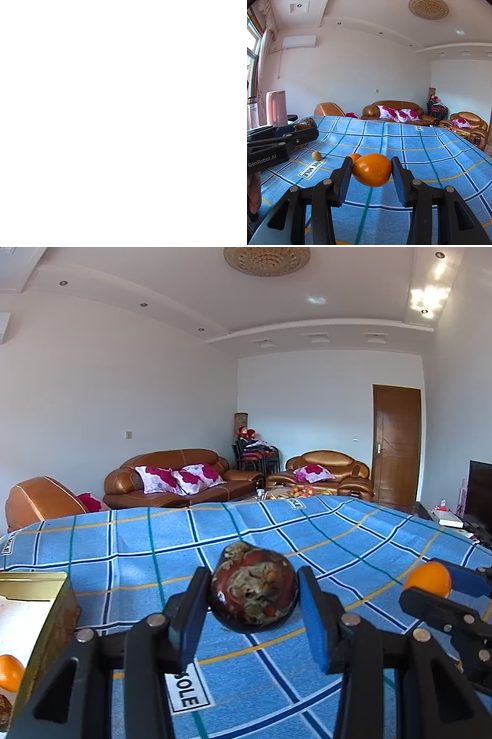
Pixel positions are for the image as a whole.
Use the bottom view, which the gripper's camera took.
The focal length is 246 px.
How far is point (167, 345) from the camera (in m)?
2.76
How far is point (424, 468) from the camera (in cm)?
343.9
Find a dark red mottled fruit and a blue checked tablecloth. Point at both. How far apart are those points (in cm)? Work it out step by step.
Dark red mottled fruit: pixel (254, 588), depth ≈ 9.9 cm
Blue checked tablecloth: pixel (141, 550), depth ≈ 38.0 cm
Difference across the image ≈ 19.3 cm
Depth difference = 38.0 - 9.9 = 28.1 cm
Total distance = sqrt(difference across the image^2 + depth difference^2) = sqrt(19.3^2 + 28.1^2) = 34.1 cm
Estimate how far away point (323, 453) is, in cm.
380.1
